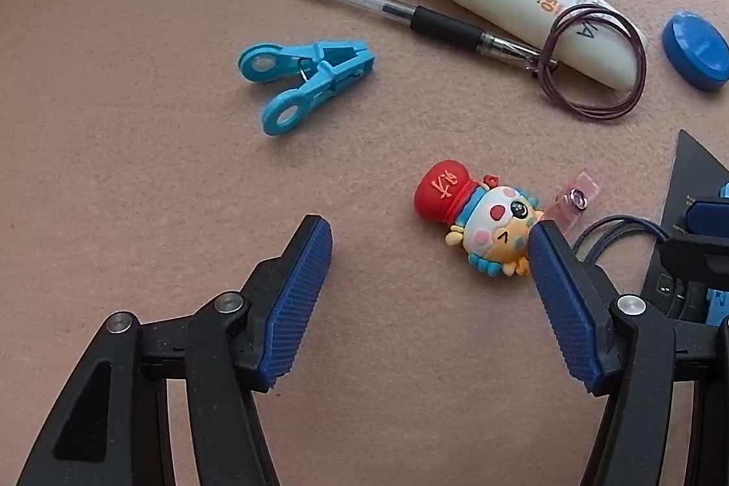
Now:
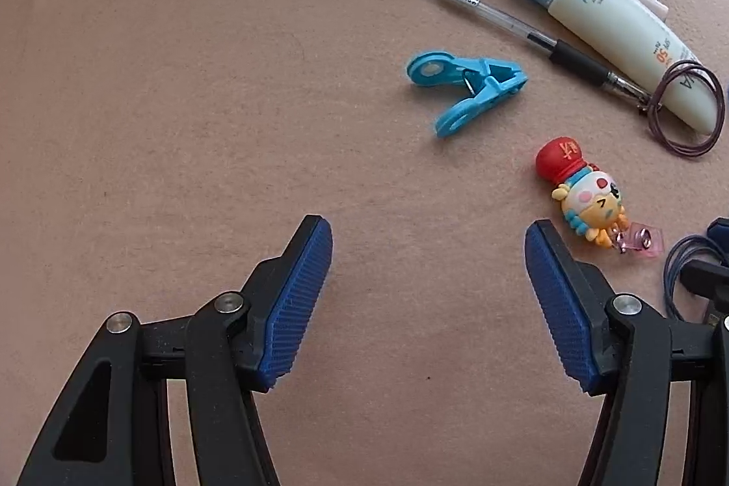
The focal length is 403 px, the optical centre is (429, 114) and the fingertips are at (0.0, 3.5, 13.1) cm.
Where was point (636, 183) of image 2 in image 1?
[527, 160]
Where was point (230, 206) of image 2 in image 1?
[96, 225]
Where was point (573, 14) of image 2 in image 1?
out of view
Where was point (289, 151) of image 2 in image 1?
[140, 168]
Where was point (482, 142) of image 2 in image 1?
[323, 135]
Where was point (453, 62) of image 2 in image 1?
[283, 52]
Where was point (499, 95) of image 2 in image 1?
[336, 80]
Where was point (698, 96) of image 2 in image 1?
[606, 45]
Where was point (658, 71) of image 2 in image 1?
[545, 22]
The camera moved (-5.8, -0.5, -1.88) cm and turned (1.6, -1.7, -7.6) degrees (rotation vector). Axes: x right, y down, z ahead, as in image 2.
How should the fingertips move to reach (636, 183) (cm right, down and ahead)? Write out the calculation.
Match in image 1: (527, 160)
Lens distortion: too large to triangulate
Depth ≈ 16.9 cm
Right of the camera ≈ 9.7 cm
Down from the camera ≈ 3.2 cm
From the fingertips = (right, down, depth) - fingertips = (9.7, 3.2, 16.9) - (0.0, 3.5, 13.1) = (9.7, -0.3, 3.8) cm
Would closing now pinch that exact spot? no
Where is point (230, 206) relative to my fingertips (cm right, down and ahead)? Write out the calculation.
Match in image 1: (96, 225)
Lens distortion: too large to triangulate
Depth ≈ 13.5 cm
Right of the camera ≈ -7.5 cm
Down from the camera ≈ 3.4 cm
From the fingertips = (right, down, depth) - fingertips = (-7.5, 3.4, 13.5) - (0.0, 3.5, 13.1) = (-7.5, -0.1, 0.4) cm
Would closing now pinch that exact spot? no
